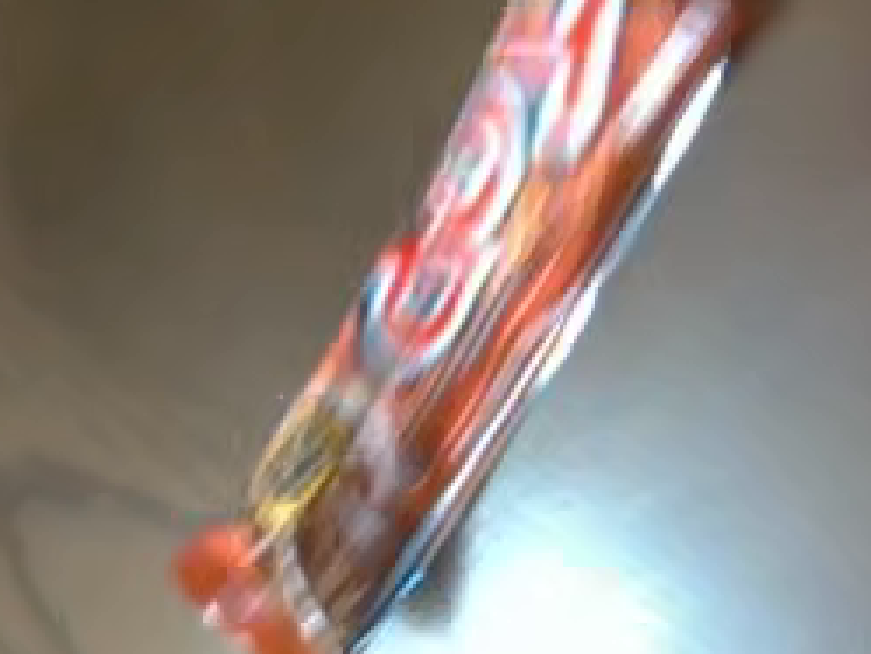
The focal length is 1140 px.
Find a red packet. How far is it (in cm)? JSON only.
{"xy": [627, 22], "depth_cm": 20.4}
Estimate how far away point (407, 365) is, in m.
0.232
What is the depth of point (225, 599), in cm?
25.3
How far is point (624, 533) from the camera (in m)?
0.236
